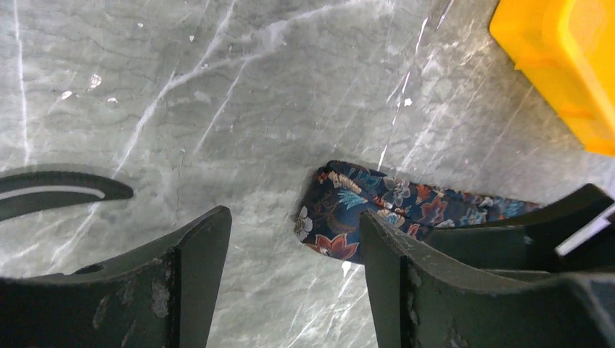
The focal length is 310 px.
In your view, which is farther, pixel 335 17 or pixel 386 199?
pixel 386 199

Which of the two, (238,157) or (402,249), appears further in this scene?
(238,157)

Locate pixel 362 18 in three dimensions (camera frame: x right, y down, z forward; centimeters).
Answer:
(3.7, -10.3, 20.4)

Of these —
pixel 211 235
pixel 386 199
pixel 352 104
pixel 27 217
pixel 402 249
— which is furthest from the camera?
pixel 386 199

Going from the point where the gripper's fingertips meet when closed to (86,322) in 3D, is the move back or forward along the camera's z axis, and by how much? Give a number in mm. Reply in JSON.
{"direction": "back", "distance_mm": 95}

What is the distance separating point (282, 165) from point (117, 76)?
0.102 meters

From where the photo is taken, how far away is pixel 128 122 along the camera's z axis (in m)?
0.153

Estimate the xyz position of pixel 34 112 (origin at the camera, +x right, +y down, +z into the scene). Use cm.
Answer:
(-11.8, -2.7, 13.4)

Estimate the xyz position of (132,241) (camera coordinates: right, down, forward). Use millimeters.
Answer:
(-96, 36, 171)

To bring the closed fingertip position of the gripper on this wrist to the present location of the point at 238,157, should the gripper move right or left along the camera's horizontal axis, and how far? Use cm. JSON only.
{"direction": "left", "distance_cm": 3.5}

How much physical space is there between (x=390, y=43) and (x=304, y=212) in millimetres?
134

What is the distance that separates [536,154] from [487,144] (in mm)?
116

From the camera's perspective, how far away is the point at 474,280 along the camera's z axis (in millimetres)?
66

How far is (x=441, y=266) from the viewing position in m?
0.080

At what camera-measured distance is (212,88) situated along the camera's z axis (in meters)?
0.169

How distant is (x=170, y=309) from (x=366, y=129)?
183 mm

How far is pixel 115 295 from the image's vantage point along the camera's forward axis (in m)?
0.060

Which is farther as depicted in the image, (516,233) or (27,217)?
(516,233)

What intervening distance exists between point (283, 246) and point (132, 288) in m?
0.162

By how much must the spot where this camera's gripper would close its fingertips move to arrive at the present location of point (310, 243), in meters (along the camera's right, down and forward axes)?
(0.009, 0.028, 0.058)

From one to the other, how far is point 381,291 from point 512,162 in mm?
334

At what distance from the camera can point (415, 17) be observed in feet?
0.741

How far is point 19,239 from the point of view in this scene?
0.474 ft

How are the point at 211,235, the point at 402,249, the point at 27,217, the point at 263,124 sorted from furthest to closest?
1. the point at 263,124
2. the point at 27,217
3. the point at 211,235
4. the point at 402,249

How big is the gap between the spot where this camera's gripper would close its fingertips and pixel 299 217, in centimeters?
7.0

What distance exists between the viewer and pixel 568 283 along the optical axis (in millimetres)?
36

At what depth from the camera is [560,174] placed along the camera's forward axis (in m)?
0.441
